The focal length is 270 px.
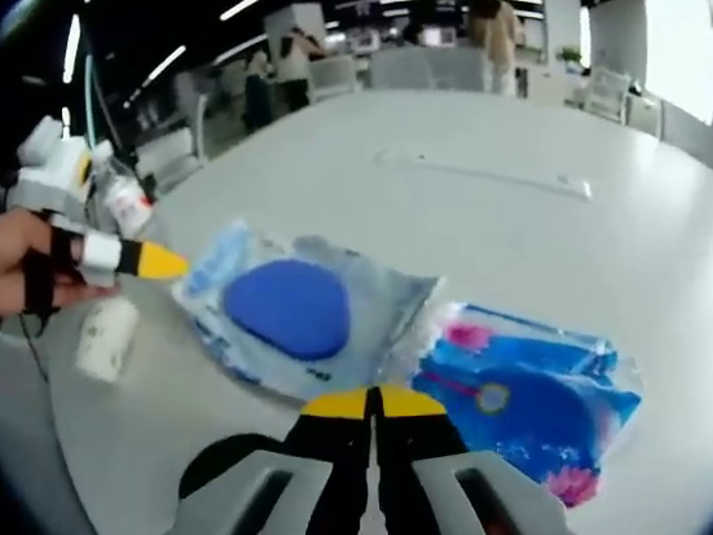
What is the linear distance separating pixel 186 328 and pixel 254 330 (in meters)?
0.083

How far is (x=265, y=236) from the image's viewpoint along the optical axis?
0.260 m

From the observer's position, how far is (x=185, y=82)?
9.531ft

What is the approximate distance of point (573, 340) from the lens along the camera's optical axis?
5.37 inches

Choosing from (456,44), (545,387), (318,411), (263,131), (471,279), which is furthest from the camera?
(456,44)

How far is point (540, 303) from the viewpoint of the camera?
0.164 metres

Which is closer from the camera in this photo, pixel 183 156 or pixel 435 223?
pixel 435 223

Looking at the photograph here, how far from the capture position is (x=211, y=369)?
0.578 feet

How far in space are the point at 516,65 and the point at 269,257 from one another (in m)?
2.974

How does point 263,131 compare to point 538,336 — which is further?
point 263,131

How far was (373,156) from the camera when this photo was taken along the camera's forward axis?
14.96 inches

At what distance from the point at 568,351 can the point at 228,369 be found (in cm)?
22.4

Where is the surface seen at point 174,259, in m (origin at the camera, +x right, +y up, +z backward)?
(-0.131, 0.005, -0.167)

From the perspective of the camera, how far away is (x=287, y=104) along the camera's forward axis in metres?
2.713

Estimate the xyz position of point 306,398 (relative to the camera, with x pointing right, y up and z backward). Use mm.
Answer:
(-30, -78, -150)

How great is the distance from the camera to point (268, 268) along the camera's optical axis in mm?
224

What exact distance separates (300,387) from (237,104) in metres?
4.533

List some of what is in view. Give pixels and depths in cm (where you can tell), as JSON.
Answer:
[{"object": "small white roll", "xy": [106, 336]}, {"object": "white table", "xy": [482, 239], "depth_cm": 22.1}, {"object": "long white power strip", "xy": [482, 174], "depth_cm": 29.8}, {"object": "clear packet", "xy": [287, 307]}, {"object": "clear water bottle", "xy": [126, 200]}]
